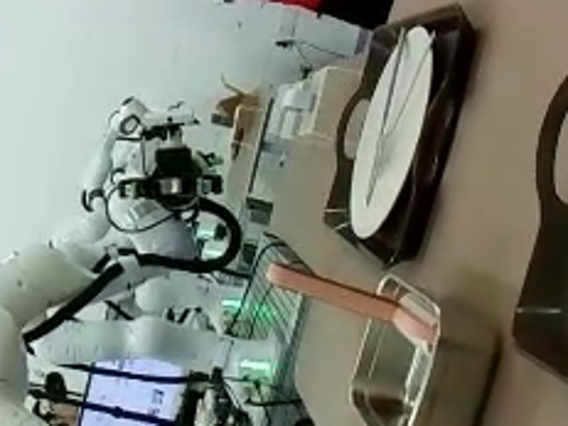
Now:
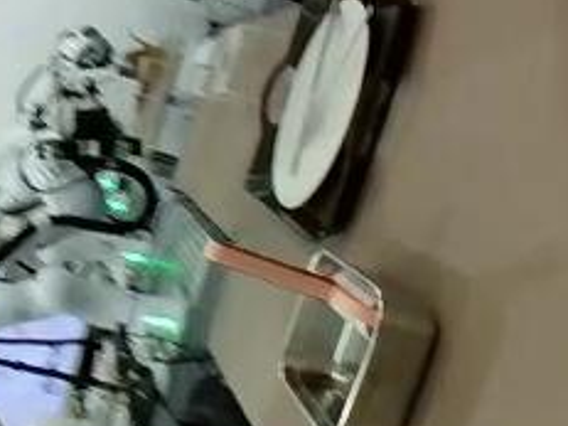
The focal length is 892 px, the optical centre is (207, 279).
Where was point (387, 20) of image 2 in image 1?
[448, 45]
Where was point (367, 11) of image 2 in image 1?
[431, 37]
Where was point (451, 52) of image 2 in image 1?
[508, 72]
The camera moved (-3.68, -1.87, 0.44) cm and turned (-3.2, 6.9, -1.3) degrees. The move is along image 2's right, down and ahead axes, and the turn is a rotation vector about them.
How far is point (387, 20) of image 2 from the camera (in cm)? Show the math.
In image 1: (448, 45)
Lens distortion: too large to triangulate
Depth by eye ≈ 90.3 cm
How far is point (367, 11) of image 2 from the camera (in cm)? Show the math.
In image 1: (431, 37)
Lens distortion: too large to triangulate
Depth by eye ≈ 93.3 cm
